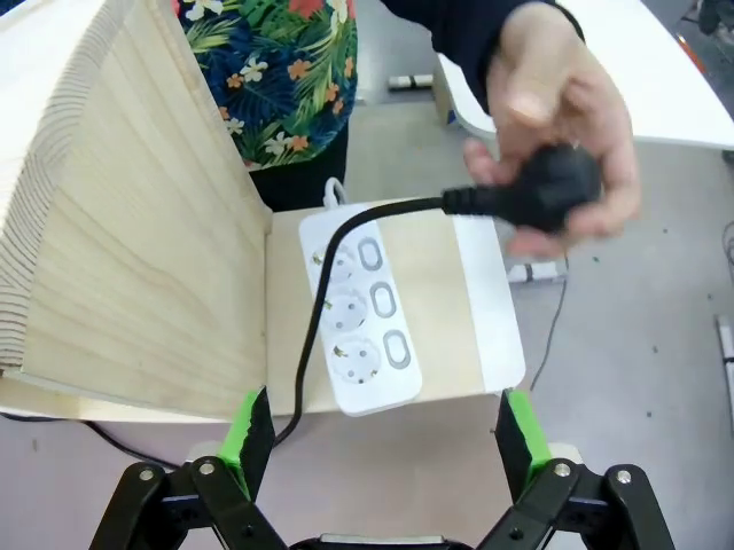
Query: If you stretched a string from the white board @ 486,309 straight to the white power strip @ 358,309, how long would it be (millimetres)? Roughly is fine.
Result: approx. 120 millimetres
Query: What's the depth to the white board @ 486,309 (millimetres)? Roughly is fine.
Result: approx. 365 millimetres
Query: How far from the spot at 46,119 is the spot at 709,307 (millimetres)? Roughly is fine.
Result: approx. 1946 millimetres
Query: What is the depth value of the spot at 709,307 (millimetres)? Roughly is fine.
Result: approx. 1306 millimetres
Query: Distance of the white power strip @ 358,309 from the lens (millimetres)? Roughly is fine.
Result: approx. 331 millimetres
